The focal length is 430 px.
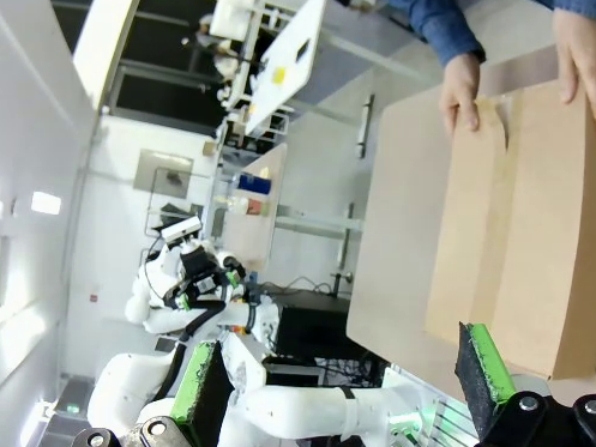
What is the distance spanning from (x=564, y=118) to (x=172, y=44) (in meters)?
5.491

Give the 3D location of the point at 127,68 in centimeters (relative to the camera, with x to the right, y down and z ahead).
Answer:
(-212.7, -193.1, 495.3)

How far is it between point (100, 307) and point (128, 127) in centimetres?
224.7

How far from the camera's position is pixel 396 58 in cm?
276.1

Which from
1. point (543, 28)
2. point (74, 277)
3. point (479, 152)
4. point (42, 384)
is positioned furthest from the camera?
point (74, 277)

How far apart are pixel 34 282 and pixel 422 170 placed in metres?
3.813

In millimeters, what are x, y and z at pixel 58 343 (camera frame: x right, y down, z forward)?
(-2690, 1295, 4252)

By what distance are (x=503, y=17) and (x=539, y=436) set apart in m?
2.221

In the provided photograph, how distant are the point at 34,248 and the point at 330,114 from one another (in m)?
2.794

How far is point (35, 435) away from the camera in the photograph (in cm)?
322.6

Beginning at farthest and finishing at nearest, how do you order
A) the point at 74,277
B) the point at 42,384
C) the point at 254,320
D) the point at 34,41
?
the point at 74,277 → the point at 42,384 → the point at 34,41 → the point at 254,320

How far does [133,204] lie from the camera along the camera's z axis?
16.902 feet

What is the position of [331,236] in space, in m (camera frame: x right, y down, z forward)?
(0.236, 0.093, 3.076)

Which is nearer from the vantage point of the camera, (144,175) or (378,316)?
(378,316)

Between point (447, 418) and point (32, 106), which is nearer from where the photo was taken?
point (447, 418)

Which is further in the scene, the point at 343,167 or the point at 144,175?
the point at 144,175

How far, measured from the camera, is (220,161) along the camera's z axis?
4.904 meters

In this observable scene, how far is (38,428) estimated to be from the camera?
3368 mm

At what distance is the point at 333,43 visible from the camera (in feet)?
6.674

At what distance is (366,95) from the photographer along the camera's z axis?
122.76 inches

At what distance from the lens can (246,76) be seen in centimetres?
408.6

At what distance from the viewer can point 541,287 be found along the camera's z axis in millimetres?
434

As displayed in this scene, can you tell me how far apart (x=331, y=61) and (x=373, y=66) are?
94.3 centimetres
